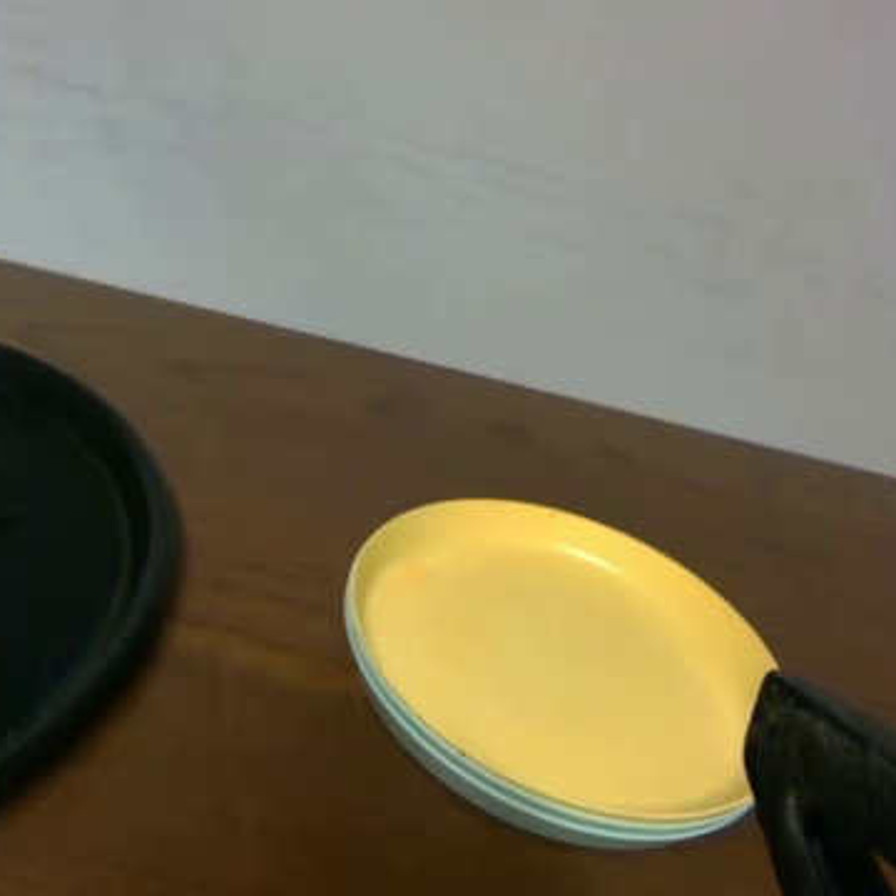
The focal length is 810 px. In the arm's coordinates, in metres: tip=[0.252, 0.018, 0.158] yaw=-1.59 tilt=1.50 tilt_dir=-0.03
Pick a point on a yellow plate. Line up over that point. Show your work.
Yellow plate: at (571, 658)
Where the gripper would land: below the image
Offset right in the image ≈ 0.127 m
Offset up in the image ≈ 0.198 m
Image right, in the arm's axes = (cos(yaw), sin(yaw)) = (cos(-1.59), sin(-1.59)) = (-0.019, -1.000)
Image up, in the arm's axes = (-sin(yaw), cos(yaw)) = (1.000, -0.019)
Move = offset right × image right + offset up × image up = 0.127 × (-0.019, -1.000) + 0.198 × (1.000, -0.019) = (0.196, -0.131) m
Goal = tip + move = (0.252, 0.018) + (0.196, -0.131) = (0.448, -0.113) m
Length of the move = √(0.196² + (-0.131)²) = 0.236 m
Lined up to begin with (within 0.02 m)? 0.236 ≥ 0.02, so no
